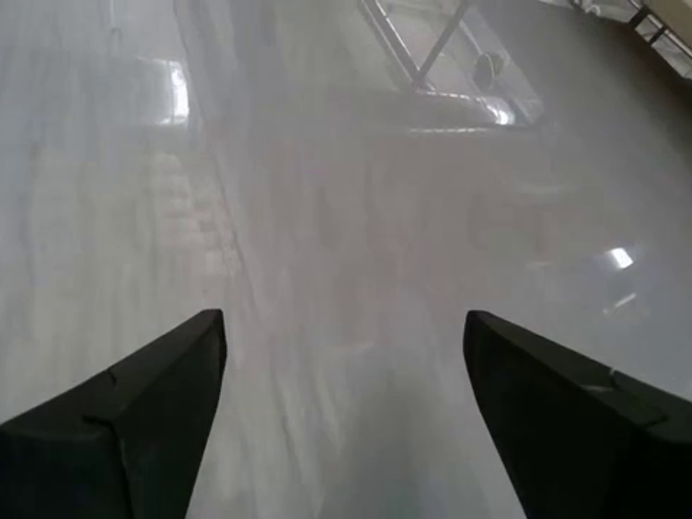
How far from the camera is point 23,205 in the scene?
0.108m

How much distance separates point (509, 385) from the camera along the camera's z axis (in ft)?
0.301

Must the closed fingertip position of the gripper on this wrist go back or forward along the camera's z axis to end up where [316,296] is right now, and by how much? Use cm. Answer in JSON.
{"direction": "forward", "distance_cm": 2.0}

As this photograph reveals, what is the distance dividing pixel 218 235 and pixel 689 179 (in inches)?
9.76

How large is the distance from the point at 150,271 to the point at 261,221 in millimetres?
37

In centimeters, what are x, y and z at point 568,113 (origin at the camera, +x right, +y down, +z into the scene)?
(11.2, -7.4, 24.7)

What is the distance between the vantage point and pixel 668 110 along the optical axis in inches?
11.61

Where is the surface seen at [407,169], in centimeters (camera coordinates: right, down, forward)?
(2.2, -3.3, 17.4)

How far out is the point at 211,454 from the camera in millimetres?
98

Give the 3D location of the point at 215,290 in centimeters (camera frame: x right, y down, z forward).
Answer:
(-3.3, 0.8, 11.6)

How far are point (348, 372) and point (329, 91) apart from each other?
11.4 cm

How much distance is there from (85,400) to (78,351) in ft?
0.131

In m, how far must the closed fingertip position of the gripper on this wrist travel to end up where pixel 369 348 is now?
0.019

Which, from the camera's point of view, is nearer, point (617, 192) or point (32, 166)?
point (32, 166)

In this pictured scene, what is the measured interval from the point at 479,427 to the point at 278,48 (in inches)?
6.15

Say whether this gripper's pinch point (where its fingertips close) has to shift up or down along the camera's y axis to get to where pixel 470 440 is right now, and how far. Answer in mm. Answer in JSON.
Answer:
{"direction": "down", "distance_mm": 28}

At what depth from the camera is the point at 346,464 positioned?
108mm

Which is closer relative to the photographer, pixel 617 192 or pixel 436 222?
pixel 436 222

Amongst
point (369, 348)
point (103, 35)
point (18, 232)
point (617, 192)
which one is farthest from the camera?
point (617, 192)

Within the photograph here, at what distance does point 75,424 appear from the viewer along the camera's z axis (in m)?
0.055

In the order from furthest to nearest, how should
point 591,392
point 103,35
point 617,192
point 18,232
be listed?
point 617,192
point 103,35
point 18,232
point 591,392

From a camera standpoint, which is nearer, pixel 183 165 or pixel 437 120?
pixel 183 165

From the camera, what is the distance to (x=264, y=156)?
15.2cm

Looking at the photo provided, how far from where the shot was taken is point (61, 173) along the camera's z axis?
0.393 feet

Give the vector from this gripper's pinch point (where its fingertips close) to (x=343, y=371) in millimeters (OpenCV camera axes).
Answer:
(-1, 10, 11)

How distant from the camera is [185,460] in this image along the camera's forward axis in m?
0.080

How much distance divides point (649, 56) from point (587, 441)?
35.5 centimetres
